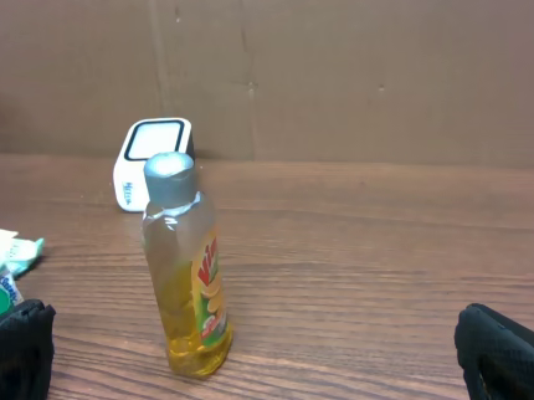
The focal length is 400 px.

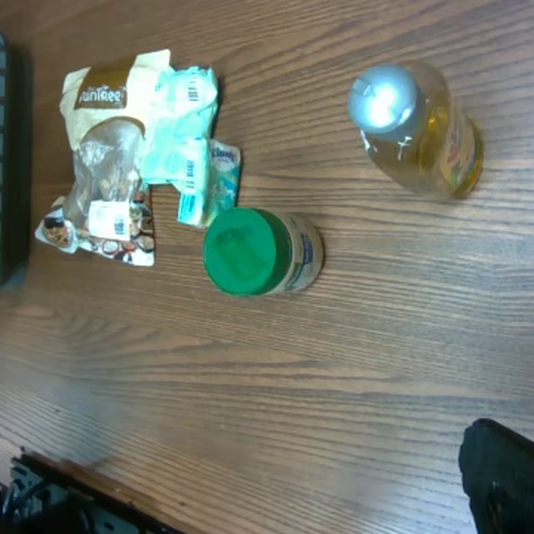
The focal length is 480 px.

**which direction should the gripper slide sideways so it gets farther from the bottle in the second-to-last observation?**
right

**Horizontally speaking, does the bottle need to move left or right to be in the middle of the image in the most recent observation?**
left

